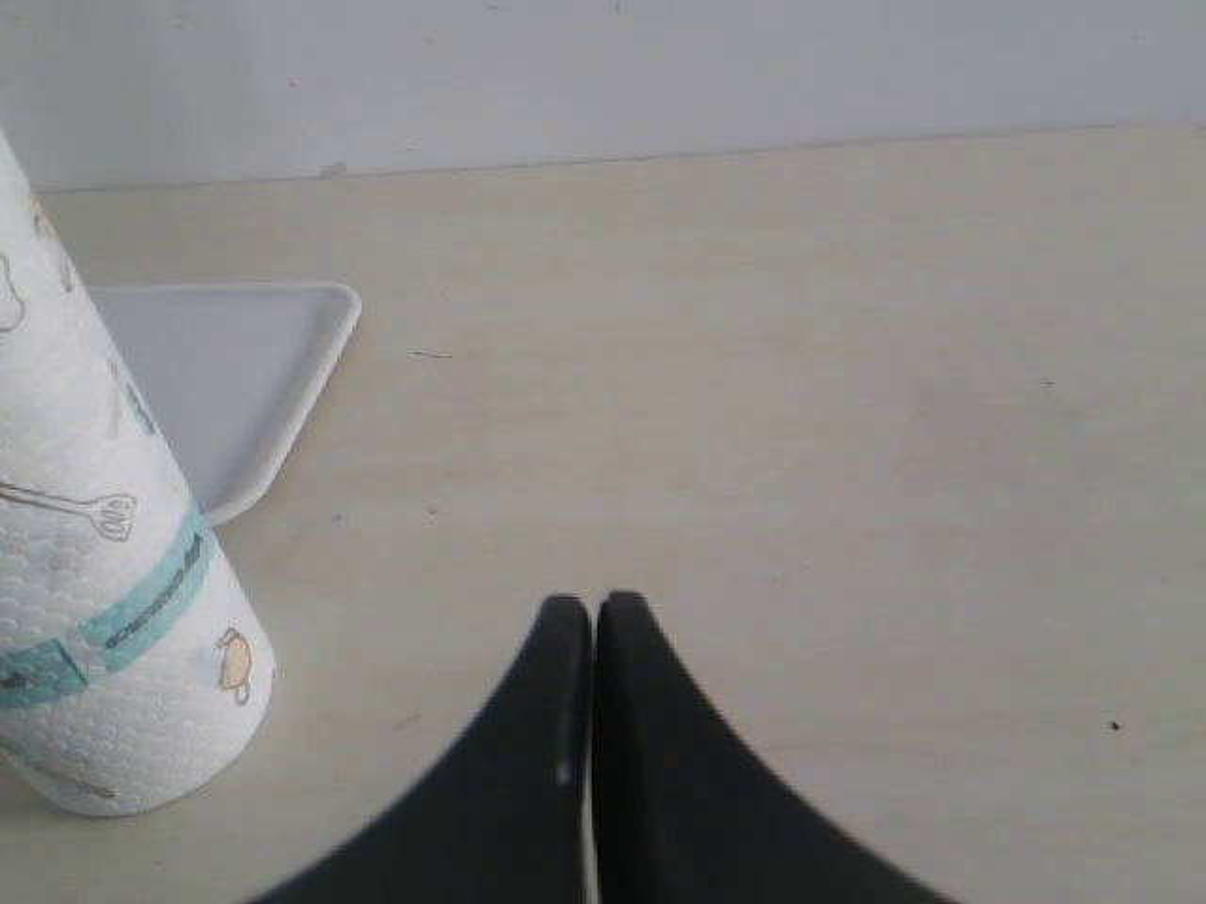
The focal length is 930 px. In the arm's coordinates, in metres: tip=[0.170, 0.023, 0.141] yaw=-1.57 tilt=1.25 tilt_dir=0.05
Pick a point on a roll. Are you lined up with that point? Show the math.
Roll: at (95, 605)
Where the gripper would land, going straight down: below the image
Gap right in the image ≈ -0.137 m
Gap up in the image ≈ 0.083 m
Image right, in the arm's axes = (cos(yaw), sin(yaw)) = (cos(-1.57), sin(-1.57)) = (0.001, -1.000)
Image up, in the arm's axes = (-sin(yaw), cos(yaw)) = (1.000, 0.001)
Move = gap right × image right + gap up × image up = -0.137 × (0.001, -1.000) + 0.083 × (1.000, 0.001) = (0.083, 0.137) m
Target = tip + move = (0.170, 0.023) + (0.083, 0.137) = (0.253, 0.160) m
Length of the move = √(0.083² + 0.137²) = 0.160 m
Lined up (within 0.02 m)? 0.160 ≥ 0.02, so no
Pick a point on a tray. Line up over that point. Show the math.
Tray: at (247, 375)
Where the gripper would land, going straight down: below the image
Gap right in the image ≈ -0.191 m
Gap up in the image ≈ 0.298 m
Image right, in the arm's axes = (cos(yaw), sin(yaw)) = (cos(-1.57), sin(-1.57)) = (0.001, -1.000)
Image up, in the arm's axes = (-sin(yaw), cos(yaw)) = (1.000, 0.001)
Move = gap right × image right + gap up × image up = -0.191 × (0.001, -1.000) + 0.298 × (1.000, 0.001) = (0.298, 0.191) m
Target = tip + move = (0.170, 0.023) + (0.298, 0.191) = (0.468, 0.214) m
Length of the move = √(0.298² + 0.191²) = 0.354 m
Lined up before moving (within 0.02 m)? 0.354 ≥ 0.02, so no
